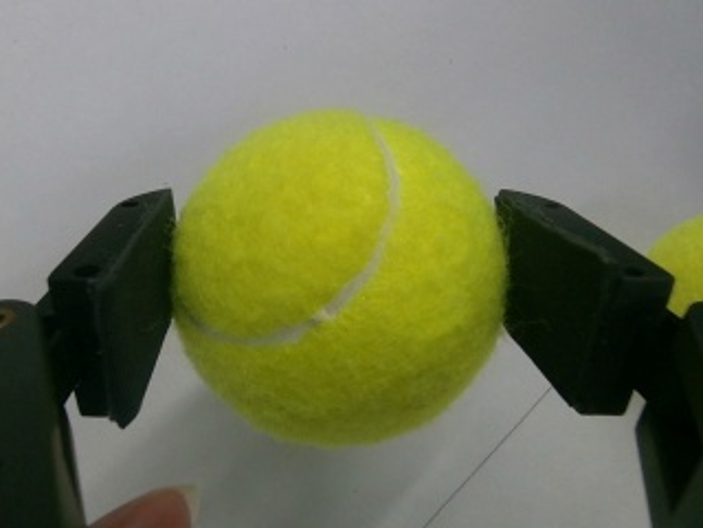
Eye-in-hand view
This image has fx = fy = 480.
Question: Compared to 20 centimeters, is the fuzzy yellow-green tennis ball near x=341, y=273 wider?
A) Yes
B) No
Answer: B) No

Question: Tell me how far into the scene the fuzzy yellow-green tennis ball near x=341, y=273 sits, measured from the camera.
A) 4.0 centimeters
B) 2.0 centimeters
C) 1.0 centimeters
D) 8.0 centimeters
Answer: D) 8.0 centimeters

